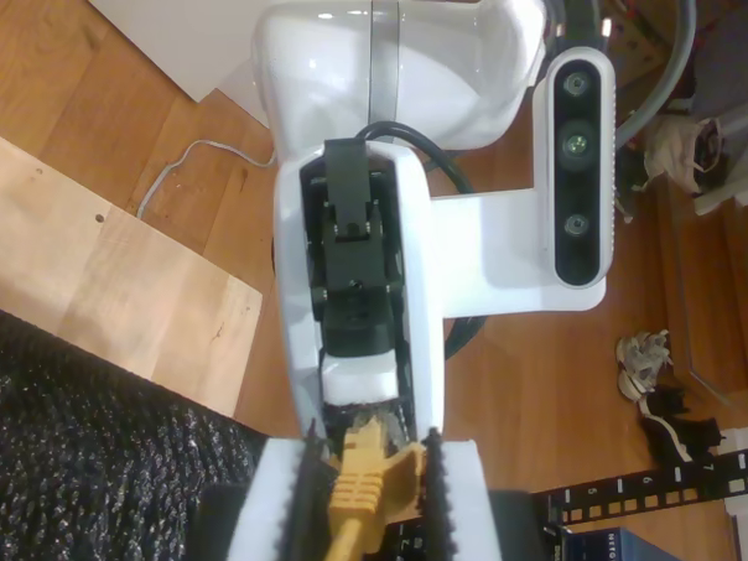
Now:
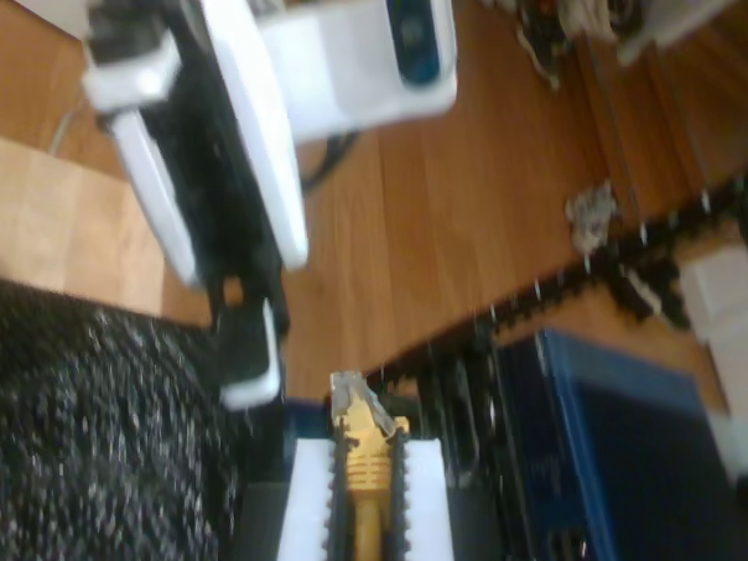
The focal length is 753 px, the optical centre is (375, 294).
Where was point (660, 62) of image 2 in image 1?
[736, 221]
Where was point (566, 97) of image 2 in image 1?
[637, 236]
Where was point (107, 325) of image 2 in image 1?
[193, 427]
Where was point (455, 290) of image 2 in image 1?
[494, 407]
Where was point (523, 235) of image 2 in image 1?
[571, 365]
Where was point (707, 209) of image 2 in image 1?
out of view
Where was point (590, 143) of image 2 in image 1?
[652, 285]
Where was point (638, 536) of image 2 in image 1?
out of view
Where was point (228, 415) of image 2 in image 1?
hidden
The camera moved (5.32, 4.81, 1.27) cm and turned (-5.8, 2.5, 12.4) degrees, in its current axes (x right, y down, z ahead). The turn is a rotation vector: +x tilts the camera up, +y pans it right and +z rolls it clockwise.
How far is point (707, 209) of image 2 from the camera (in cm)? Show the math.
Match in image 1: out of view, so can't triangulate
Depth ≈ 48.3 cm
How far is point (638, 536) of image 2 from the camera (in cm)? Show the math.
Match in image 1: out of view, so can't triangulate
Depth ≈ 50.6 cm
